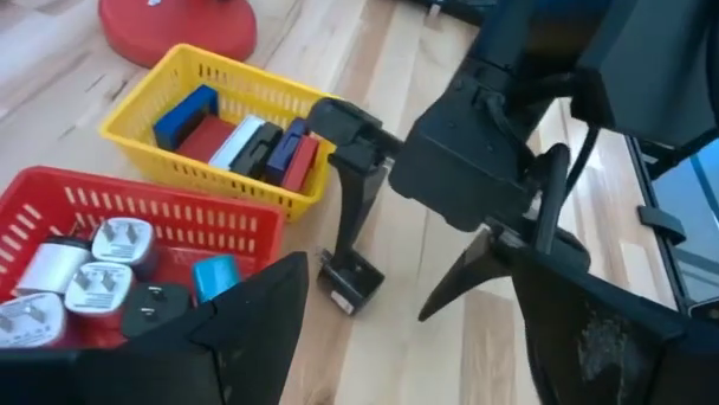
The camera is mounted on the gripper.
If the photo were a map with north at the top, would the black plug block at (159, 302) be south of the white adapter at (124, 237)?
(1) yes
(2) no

(1)

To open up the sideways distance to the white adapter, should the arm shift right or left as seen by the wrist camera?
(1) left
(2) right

(2)

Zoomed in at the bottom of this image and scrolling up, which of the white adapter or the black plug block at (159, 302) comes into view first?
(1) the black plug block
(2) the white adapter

(1)

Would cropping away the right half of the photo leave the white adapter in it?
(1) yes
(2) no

(1)

